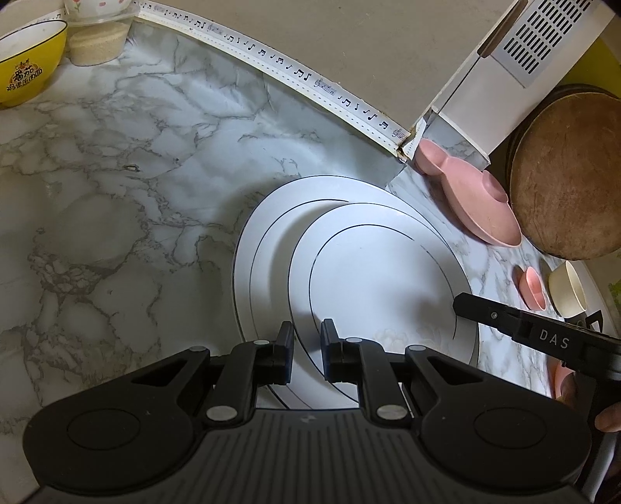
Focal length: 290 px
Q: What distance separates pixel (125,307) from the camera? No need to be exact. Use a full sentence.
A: Pixel (125,307) lies at roughly 6 in from the camera.
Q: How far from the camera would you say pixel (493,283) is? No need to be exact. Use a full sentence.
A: From the viewpoint of this photo, pixel (493,283) is 13 in away.
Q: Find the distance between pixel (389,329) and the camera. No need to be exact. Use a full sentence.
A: Pixel (389,329) sits 7 in from the camera.
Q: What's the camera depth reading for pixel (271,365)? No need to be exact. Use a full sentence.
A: The scene depth at pixel (271,365) is 4 in.
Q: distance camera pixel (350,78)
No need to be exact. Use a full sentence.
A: The distance from the camera to pixel (350,78) is 9 in.
